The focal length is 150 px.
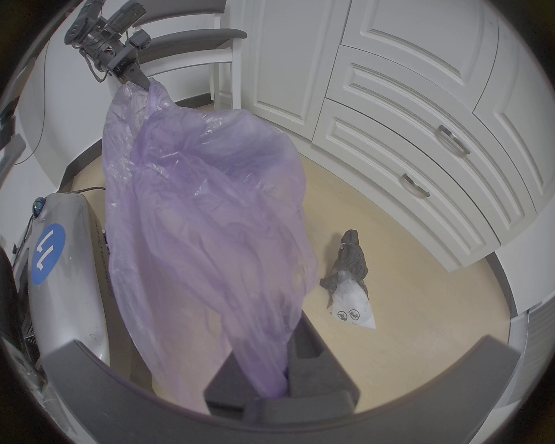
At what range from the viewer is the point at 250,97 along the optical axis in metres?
0.589

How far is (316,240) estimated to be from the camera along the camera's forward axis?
40.8cm

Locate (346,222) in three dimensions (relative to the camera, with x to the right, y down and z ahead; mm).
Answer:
(222, 1, 456)

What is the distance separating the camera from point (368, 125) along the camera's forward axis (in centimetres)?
36.6

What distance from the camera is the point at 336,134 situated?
45.9 centimetres

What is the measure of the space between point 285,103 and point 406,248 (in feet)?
2.366

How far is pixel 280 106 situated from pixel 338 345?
81.6cm

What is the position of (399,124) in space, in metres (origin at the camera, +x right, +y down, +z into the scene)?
(0.342, -0.274, 0.301)

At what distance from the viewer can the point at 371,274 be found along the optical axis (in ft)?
1.208

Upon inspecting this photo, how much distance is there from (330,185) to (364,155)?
16.4cm

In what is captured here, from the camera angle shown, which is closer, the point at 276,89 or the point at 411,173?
the point at 411,173

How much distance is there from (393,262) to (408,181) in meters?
0.260

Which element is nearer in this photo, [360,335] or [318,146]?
[360,335]

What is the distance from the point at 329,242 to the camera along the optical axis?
1.342 ft

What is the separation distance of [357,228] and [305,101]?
486 millimetres

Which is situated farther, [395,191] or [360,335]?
[395,191]

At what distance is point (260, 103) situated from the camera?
0.585 metres

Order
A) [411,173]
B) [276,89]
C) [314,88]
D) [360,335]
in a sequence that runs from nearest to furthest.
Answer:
[360,335] → [411,173] → [314,88] → [276,89]

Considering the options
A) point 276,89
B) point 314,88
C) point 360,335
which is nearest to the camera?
point 360,335

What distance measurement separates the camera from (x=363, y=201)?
1.713 ft

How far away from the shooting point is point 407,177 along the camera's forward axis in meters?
0.361

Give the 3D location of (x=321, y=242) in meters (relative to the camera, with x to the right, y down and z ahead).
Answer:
(0.123, 0.057, 0.405)

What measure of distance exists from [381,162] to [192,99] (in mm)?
1290
